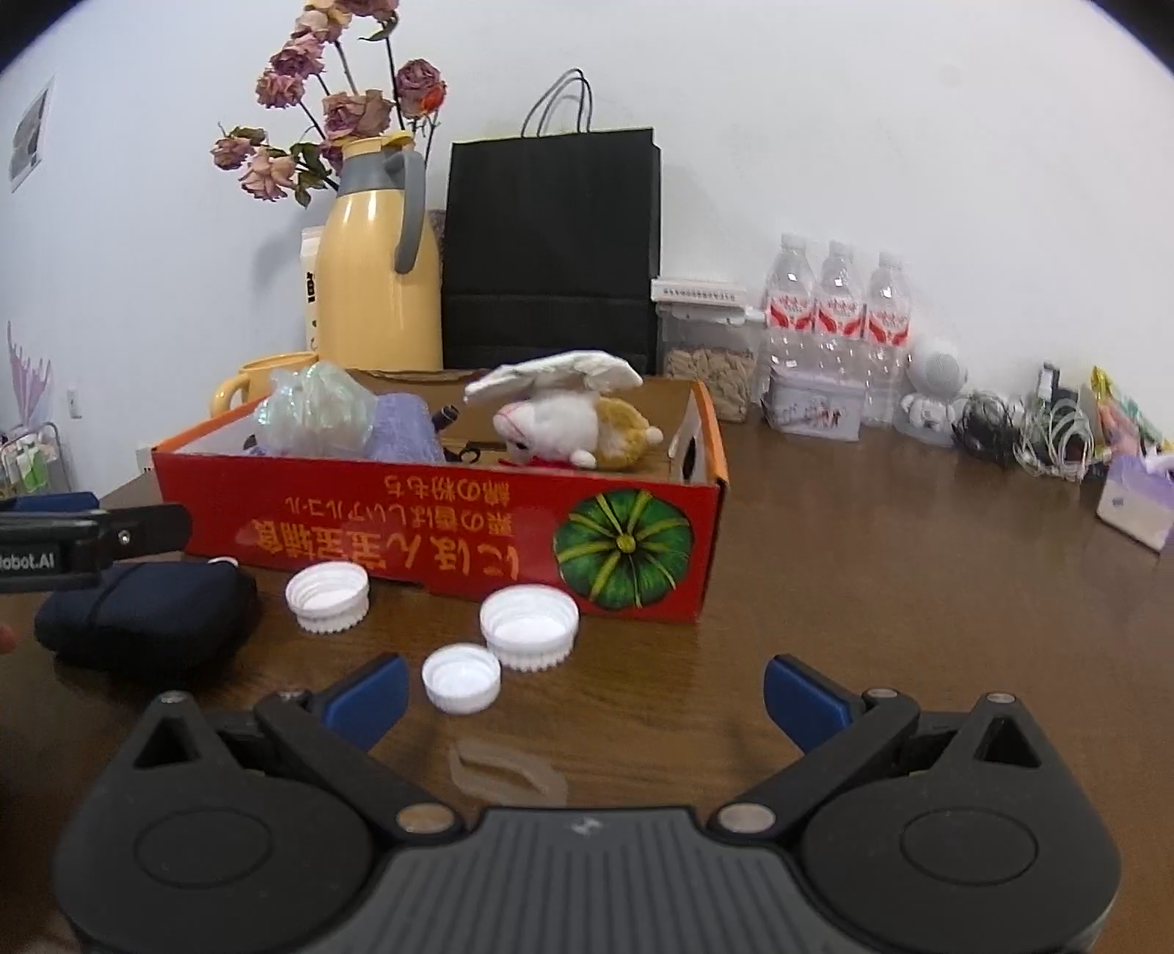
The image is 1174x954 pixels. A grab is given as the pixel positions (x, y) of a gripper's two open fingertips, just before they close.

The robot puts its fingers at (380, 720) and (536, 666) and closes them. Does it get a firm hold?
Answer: No

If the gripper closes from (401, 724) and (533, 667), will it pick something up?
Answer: No

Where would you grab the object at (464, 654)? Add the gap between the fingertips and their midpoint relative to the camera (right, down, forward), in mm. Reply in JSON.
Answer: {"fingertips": [[412, 666], [517, 710]], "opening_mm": 51, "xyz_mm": [-49, 61, 202]}

